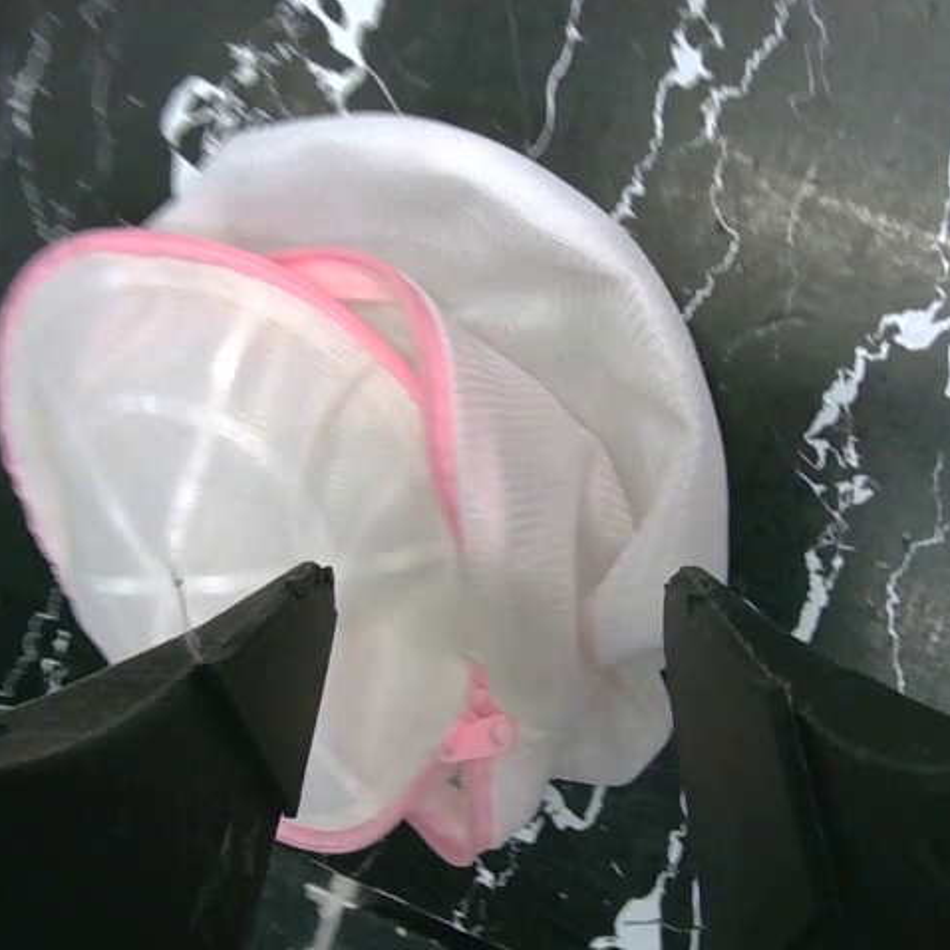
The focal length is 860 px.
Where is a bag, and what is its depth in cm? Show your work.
Pixel: (352, 372)
Opposite edges: (212, 156), (548, 782)
Size in pixels = √((548 − 212)² + (782 − 156)²) = 710 px
True size ≈ 15.9 cm
Depth = focal length × true size / size in pixels = 860 × 15.9 / 710 = 19.3 cm
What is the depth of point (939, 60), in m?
0.185
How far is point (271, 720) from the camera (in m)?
0.110
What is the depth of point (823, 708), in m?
0.082
